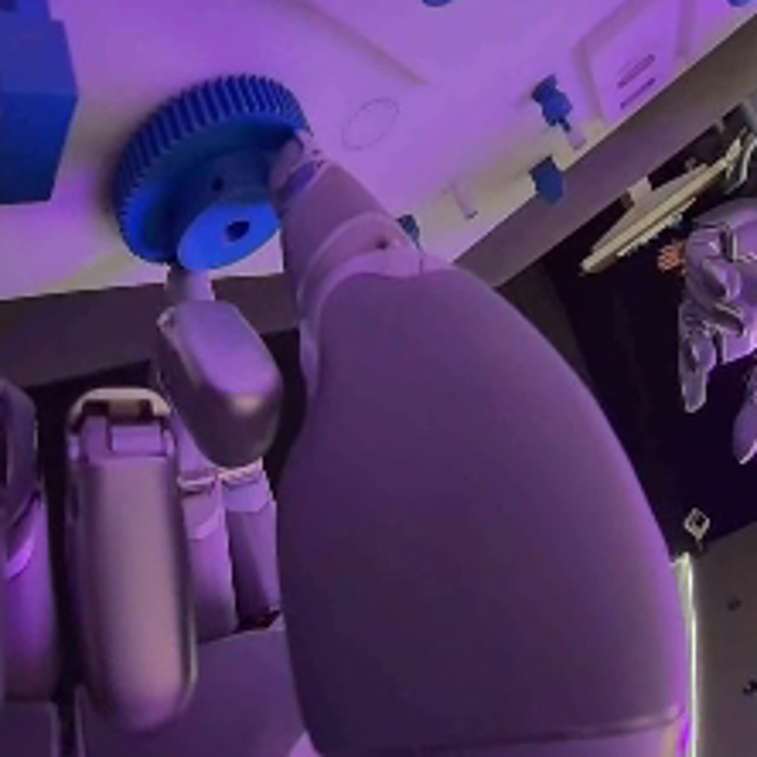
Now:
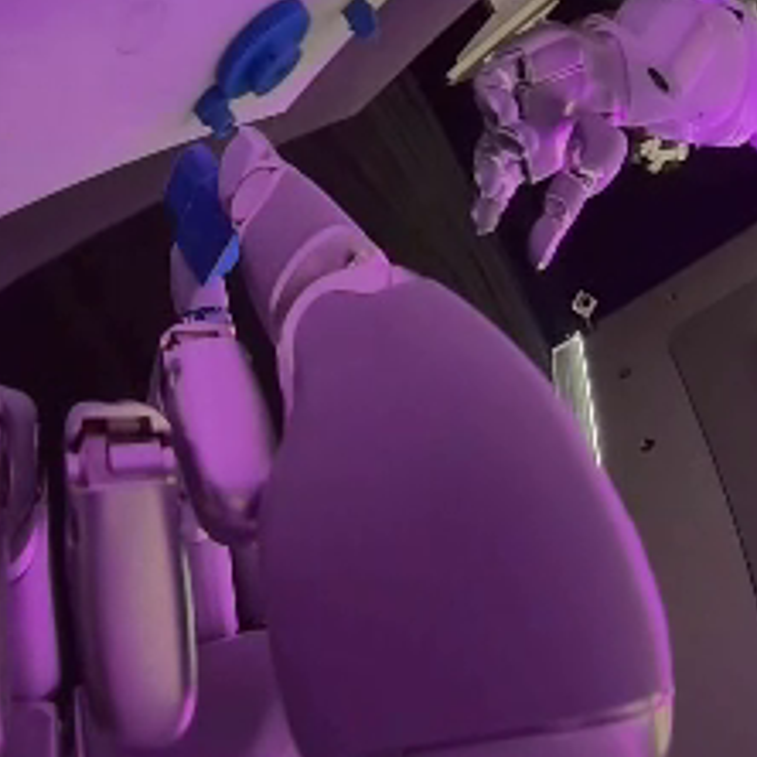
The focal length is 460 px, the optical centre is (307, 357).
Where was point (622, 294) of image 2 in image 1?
[739, 518]
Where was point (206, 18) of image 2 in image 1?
[426, 139]
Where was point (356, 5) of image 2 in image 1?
[545, 166]
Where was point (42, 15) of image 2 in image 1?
[293, 62]
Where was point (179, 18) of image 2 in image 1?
[405, 128]
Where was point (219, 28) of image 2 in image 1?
[433, 156]
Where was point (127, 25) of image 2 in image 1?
[362, 115]
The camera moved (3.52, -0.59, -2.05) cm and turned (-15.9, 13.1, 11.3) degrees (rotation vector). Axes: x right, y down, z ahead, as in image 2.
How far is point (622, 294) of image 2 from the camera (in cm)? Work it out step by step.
In image 1: (739, 518)
Lens distortion: too large to triangulate
Depth by eye ≈ 290.8 cm
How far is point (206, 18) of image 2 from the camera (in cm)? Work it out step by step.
In image 1: (426, 139)
Lens distortion: too large to triangulate
Depth by eye ≈ 17.8 cm
